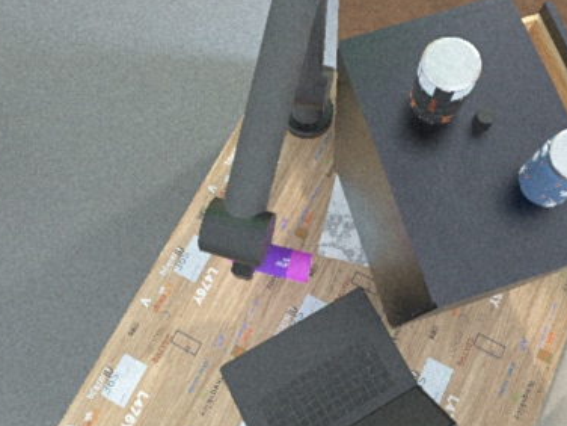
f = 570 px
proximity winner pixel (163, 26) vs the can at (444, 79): The can at (444, 79)
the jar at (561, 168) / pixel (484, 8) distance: 31.3 centimeters
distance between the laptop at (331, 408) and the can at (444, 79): 76.3 centimeters
